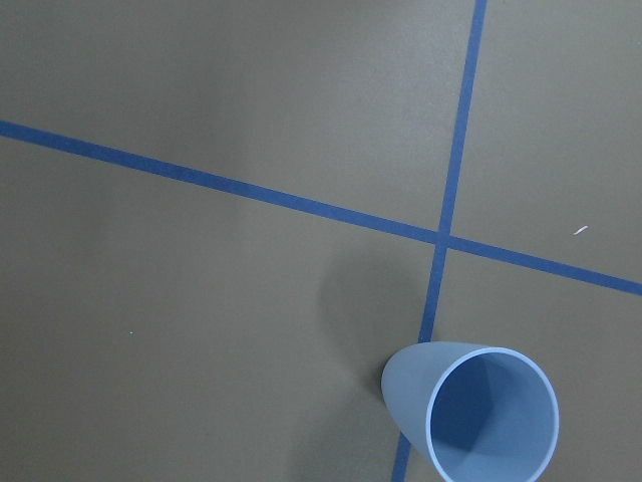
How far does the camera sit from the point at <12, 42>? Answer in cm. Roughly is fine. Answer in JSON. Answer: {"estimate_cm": 31}
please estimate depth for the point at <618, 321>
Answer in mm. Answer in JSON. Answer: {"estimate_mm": 388}
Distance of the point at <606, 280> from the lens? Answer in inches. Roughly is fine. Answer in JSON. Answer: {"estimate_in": 15}
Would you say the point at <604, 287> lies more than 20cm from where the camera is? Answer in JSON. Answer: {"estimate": true}
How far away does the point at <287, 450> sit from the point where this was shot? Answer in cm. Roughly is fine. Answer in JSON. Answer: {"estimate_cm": 33}
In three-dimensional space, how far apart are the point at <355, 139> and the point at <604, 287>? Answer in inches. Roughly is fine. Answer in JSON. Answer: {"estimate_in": 10}
